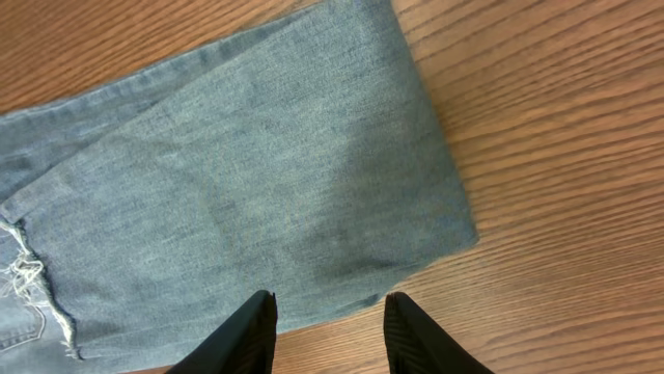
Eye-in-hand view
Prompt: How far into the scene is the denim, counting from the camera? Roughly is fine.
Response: 253 millimeters.

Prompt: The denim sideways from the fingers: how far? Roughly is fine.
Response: Left 66 millimeters.

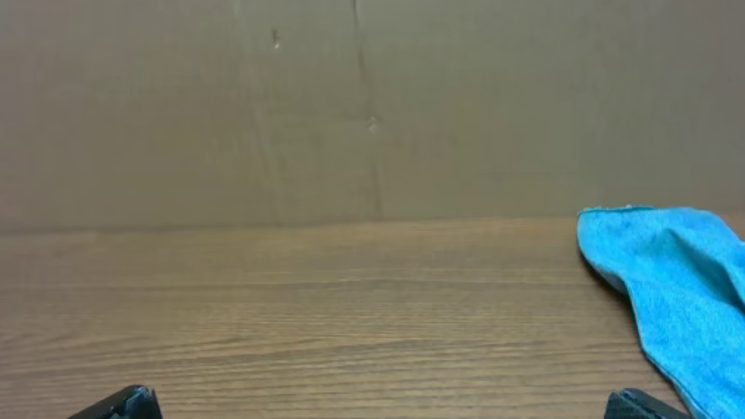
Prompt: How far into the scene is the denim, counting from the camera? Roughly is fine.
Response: 362 millimeters.

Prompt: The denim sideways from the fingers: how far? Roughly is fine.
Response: Right 276 millimeters.

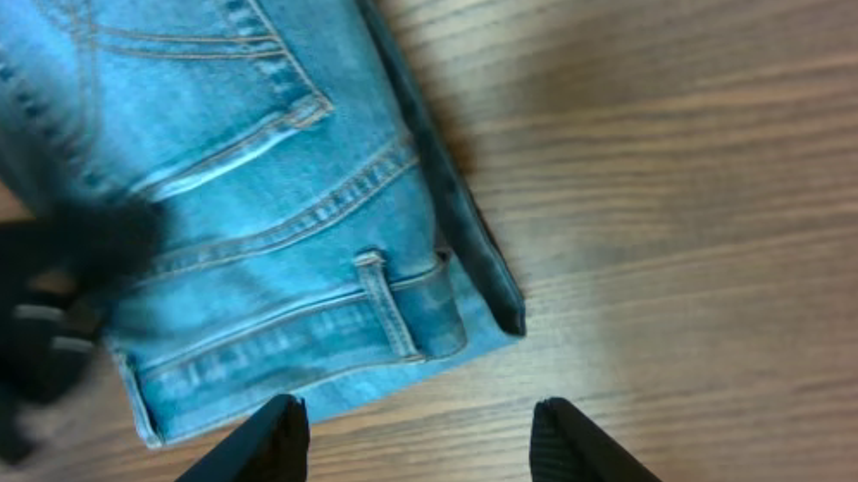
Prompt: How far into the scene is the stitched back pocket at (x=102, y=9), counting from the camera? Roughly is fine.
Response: 226 millimeters.

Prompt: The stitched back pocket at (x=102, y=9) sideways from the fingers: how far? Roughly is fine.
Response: Left 130 millimeters.

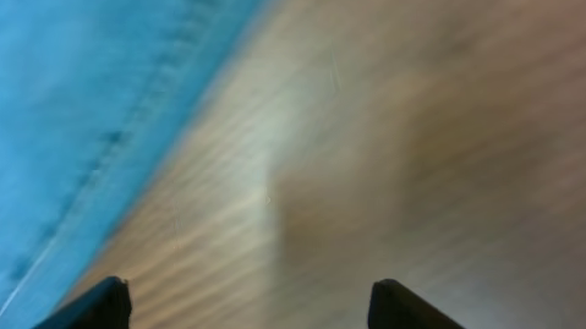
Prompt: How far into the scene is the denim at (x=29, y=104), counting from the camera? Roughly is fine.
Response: 210 millimeters.

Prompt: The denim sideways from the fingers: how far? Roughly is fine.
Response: Left 117 millimeters.

